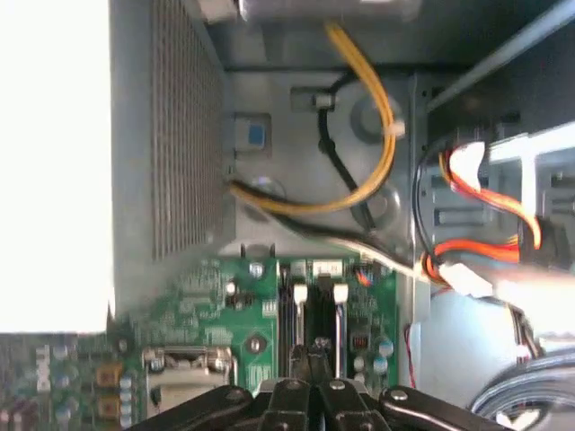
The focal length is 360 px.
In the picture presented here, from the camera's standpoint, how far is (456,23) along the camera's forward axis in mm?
145

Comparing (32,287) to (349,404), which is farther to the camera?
(349,404)

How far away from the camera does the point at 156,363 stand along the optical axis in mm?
200

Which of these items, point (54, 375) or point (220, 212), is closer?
point (220, 212)

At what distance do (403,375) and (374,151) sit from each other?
0.445 ft

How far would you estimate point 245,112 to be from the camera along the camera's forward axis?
21.0cm

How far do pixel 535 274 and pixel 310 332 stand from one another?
0.375 ft

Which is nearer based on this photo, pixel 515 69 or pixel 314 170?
pixel 515 69

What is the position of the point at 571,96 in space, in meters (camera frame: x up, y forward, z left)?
(0.036, 0.102, -0.083)

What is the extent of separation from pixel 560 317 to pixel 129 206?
115 mm

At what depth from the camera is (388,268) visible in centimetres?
20.1

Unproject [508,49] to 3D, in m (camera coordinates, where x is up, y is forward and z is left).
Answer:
(0.063, 0.129, -0.081)

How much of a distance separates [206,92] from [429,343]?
0.19 metres

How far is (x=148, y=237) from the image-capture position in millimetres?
75

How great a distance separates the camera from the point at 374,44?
6.61 inches

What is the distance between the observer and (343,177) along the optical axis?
210mm

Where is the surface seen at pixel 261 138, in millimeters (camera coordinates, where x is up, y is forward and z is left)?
(48, 210, 14)

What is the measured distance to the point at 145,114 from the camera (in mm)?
73

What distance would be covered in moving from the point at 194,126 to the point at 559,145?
0.11 metres

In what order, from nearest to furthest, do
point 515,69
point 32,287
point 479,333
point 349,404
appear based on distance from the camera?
point 32,287 → point 349,404 → point 515,69 → point 479,333

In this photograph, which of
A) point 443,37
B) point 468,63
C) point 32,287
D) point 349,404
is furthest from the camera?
point 468,63

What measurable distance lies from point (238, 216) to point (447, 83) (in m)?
0.14

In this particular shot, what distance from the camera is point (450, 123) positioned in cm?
17.4
